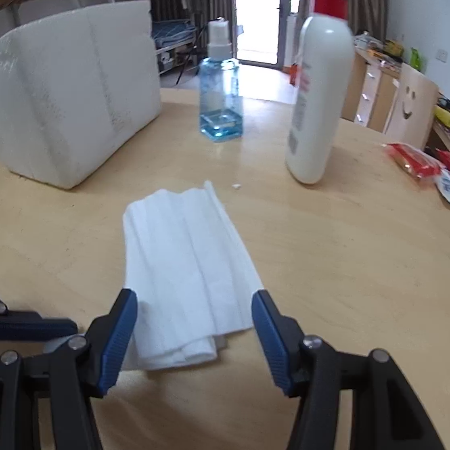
The white foam box at 59,93 doesn't move. Which way, right or left, does the white cloth at 192,273 need to travel in the image to reach it?
=> left
Picture-wise, is the white foam box at 59,93 up or down from the white cloth at 192,273?
=> up
With the gripper camera view in mind, would the white cloth at 192,273 be narrower than 6 centimeters?
=> nope
